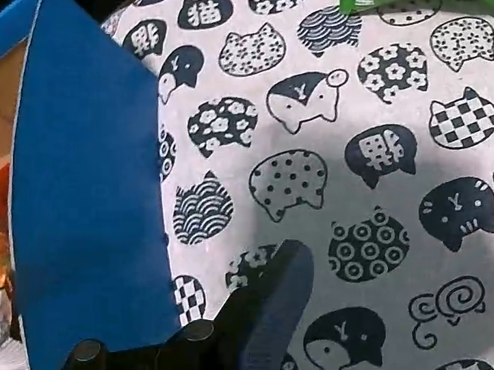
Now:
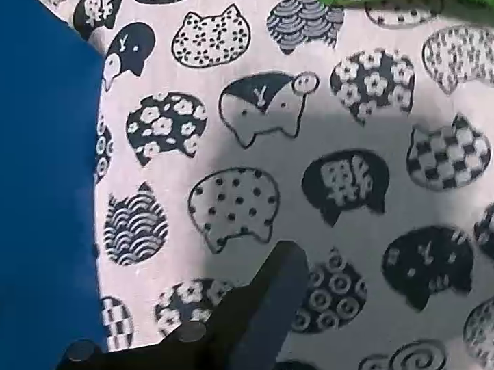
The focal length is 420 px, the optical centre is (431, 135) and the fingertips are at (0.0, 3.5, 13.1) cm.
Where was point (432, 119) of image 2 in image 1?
[446, 93]
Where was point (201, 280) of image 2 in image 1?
[265, 246]
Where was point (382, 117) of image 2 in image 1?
[405, 97]
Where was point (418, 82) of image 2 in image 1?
[430, 66]
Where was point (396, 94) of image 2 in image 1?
[414, 77]
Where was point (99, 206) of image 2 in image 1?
[166, 200]
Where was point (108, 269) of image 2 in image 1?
[179, 251]
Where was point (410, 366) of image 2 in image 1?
[454, 301]
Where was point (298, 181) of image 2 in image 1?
[341, 155]
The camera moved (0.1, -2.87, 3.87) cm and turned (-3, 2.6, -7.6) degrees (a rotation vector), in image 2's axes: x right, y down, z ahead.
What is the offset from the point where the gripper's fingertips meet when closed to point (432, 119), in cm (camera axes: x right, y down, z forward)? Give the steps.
In image 1: (446, 93)
Lens distortion: small
Without the rotation = (446, 93) rotated by (3, -2.6, 7.6) degrees = (434, 72)
Disparity in y = 72 - 119 = -47 px
Pixels from centre = 72 - 135 = -63 px
Depth = (focal length · move down - pixels from centre · move ahead) / disparity = (420 · (-2.87) - (-63) · 3.87) / (-47) = (-1205.4 - (-243.81)) / (-47) = -961.59 / (-47) = 20.5 cm
Right of the camera = (x - centre x) · depth / focal length = (432 - 431) · 20.5 / 420 = 0.0 cm
Down from the camera = (y - centre y) · depth / focal length = (119 - 135) · 20.5 / 420 = -0.8 cm
Offset = (right, down, depth) - fingertips = (0.0, -0.8, 20.5) - (0.0, 3.5, 13.1) = (0.0, -4.3, 7.4) cm
If I closed now, would that point be between the fingertips? no
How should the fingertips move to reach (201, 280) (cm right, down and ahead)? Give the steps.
In image 1: (265, 246)
Lens distortion: too large to triangulate
Depth ≈ 15.3 cm
Right of the camera ≈ -9.9 cm
Down from the camera ≈ 6.2 cm
Offset = (right, down, depth) - fingertips = (-9.9, 6.2, 15.3) - (0.0, 3.5, 13.1) = (-9.9, 2.7, 2.2) cm
If I closed now, would that point be between the fingertips? no
